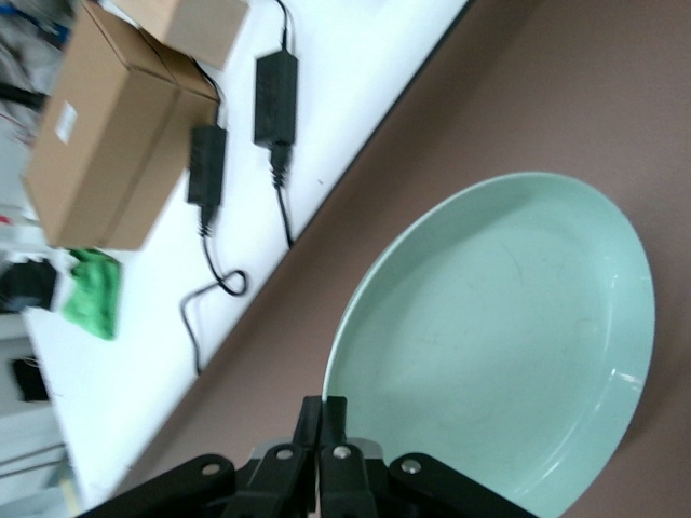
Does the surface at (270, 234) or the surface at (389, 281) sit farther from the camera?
The surface at (270, 234)
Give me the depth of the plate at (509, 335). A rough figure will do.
Roughly 19 centimeters
